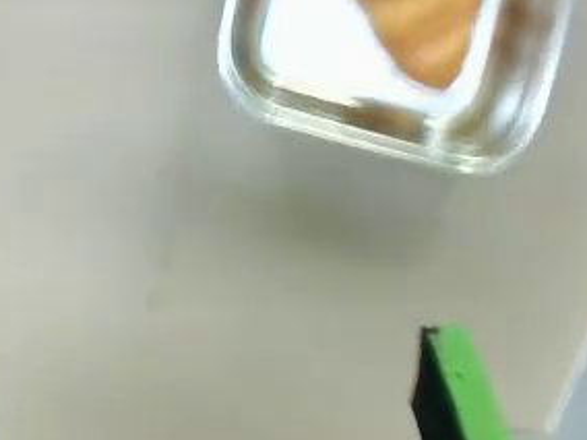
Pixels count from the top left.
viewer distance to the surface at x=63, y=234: 34.0 cm
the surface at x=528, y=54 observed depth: 30.2 cm
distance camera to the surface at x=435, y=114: 33.1 cm
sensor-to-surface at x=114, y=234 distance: 34.1 cm
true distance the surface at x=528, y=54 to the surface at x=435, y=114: 5.1 cm
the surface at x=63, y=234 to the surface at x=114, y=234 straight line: 2.5 cm
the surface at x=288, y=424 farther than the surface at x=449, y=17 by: 8.0 cm
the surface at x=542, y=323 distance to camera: 36.3 cm
